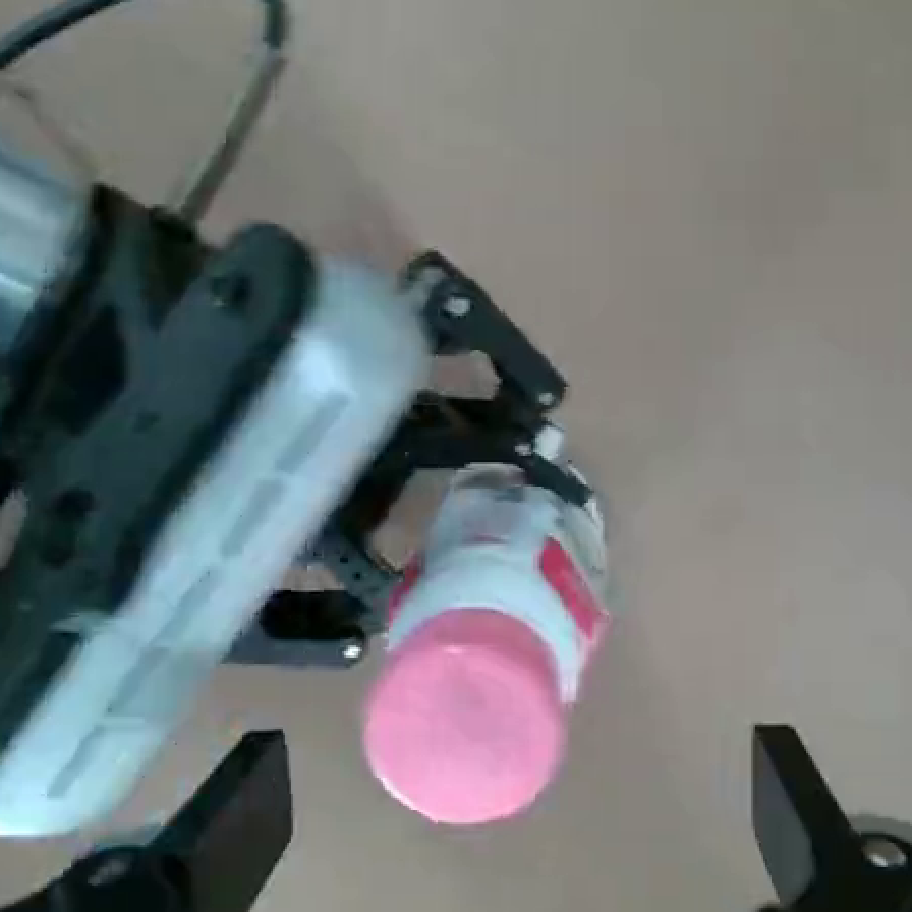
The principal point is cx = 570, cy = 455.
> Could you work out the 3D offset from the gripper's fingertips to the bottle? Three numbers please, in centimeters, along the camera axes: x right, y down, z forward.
(-0.7, -2.1, 1.0)
